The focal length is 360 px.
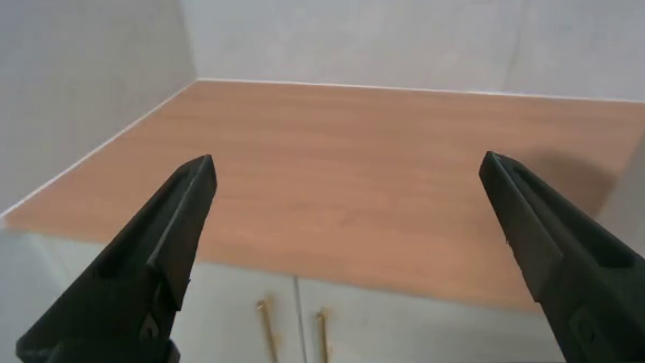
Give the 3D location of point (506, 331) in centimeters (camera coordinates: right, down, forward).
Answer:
(22.7, 18.5, 43.4)

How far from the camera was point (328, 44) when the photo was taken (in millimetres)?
879

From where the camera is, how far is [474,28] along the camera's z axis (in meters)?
0.793

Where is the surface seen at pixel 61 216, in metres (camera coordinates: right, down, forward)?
(-0.379, 0.051, 0.513)

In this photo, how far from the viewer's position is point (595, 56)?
0.776 m

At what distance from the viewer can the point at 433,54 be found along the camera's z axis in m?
0.843

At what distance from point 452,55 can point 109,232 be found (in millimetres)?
784

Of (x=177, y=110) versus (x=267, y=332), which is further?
(x=177, y=110)

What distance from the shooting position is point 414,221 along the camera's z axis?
1.586 feet

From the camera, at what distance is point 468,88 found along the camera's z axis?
0.873 metres

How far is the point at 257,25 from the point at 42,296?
0.723 m

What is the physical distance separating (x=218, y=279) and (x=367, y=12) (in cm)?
66.9

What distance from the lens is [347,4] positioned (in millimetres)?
817

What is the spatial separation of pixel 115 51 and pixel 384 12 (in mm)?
581

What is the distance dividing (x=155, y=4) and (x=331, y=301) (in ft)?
2.512

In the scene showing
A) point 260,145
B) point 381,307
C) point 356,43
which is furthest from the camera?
point 356,43

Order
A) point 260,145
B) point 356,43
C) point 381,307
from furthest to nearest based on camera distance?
point 356,43
point 260,145
point 381,307

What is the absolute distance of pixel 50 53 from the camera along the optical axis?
1.894ft

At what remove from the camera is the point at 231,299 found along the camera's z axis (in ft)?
1.654

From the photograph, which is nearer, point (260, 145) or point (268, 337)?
point (268, 337)

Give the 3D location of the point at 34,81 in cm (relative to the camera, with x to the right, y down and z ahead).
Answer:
(-45.3, -15.8, 55.6)

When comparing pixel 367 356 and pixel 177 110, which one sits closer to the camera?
pixel 367 356

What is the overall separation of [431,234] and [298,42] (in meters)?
0.631
